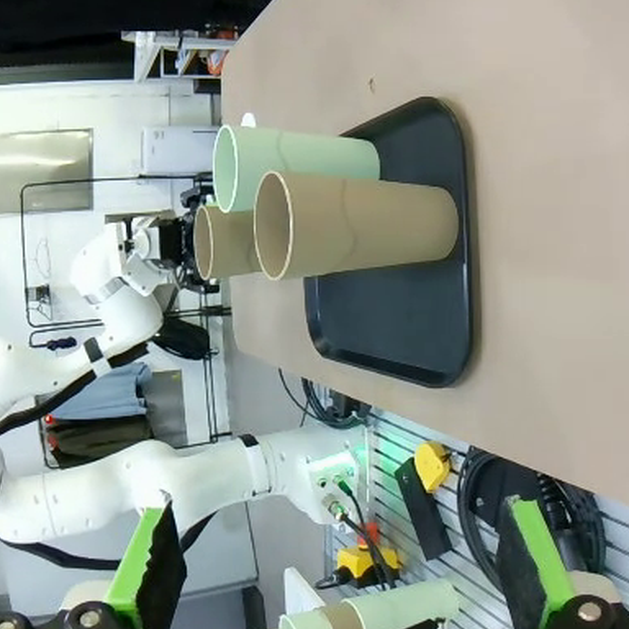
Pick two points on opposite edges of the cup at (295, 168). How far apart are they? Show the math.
True size ≈ 17.3 cm
Opposite edges: (213, 168), (379, 168)
Apparent size = 379 − 213 = 166 px
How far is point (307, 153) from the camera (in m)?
0.553
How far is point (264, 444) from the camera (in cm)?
100.6
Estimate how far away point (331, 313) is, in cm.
74.6
